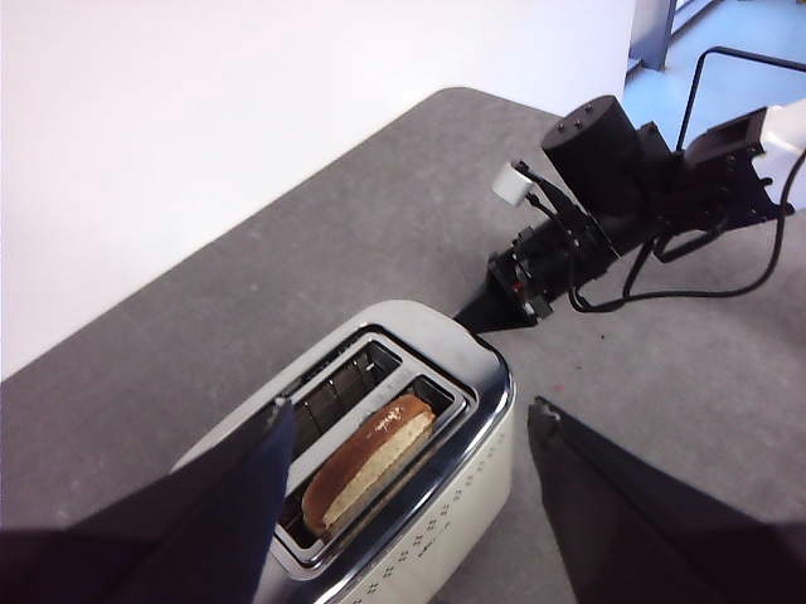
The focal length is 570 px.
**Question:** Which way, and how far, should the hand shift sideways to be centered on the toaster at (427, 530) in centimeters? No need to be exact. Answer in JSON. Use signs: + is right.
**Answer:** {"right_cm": 1}

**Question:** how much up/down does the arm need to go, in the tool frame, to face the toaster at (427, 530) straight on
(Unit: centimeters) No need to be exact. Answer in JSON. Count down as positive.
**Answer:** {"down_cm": 20}

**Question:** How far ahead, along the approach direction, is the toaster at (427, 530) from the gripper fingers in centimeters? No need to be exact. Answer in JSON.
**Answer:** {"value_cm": 19}

